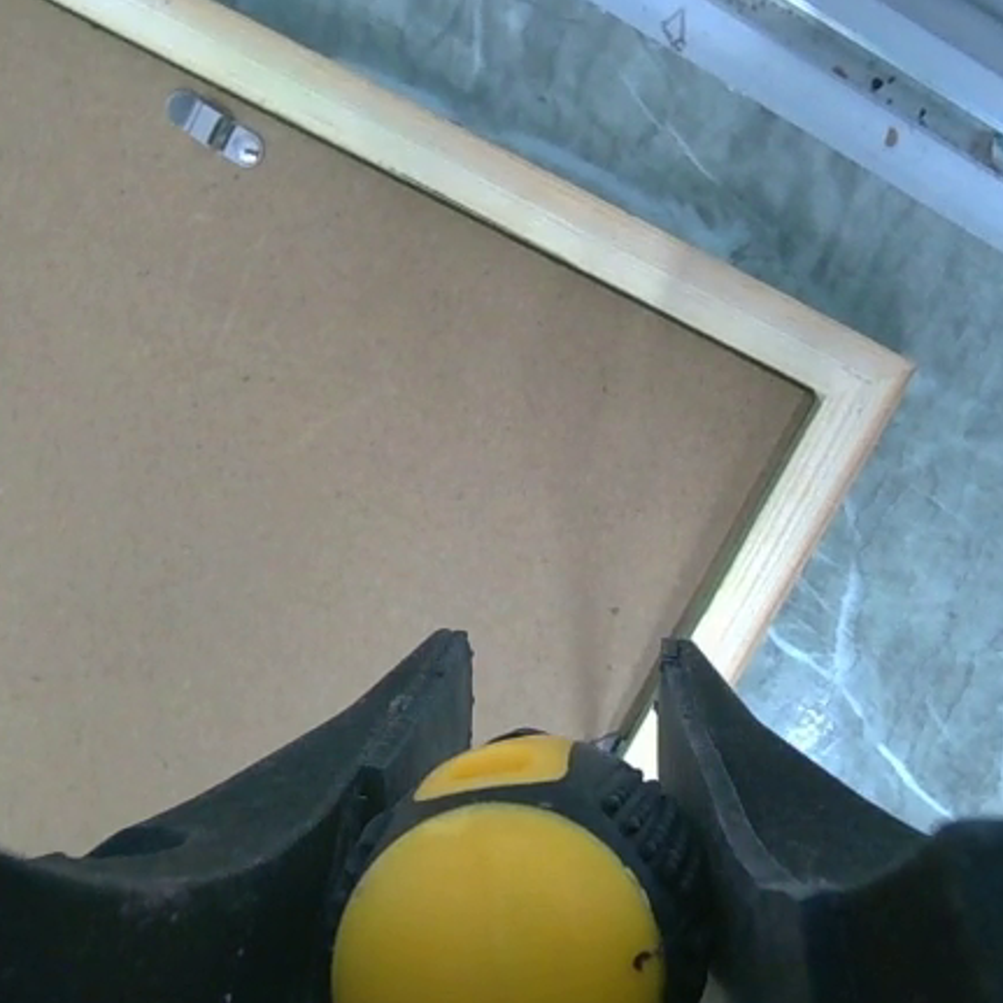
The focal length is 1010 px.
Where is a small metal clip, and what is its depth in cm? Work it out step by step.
Pixel: (196, 115)
Endpoints: (169, 98), (260, 159)
Size in pixels = sqrt((260 - 169)**2 + (159 - 98)**2) = 110 px
Physical size ~ 2.5 cm
Distance from the camera = focal length * physical size / size in pixels = 1010 * 2.5 / 110 = 23.0 cm
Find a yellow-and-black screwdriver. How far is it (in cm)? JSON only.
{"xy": [520, 955], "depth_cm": 7.7}
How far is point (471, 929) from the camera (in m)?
0.078
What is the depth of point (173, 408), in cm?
24.5
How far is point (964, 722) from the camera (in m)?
0.258
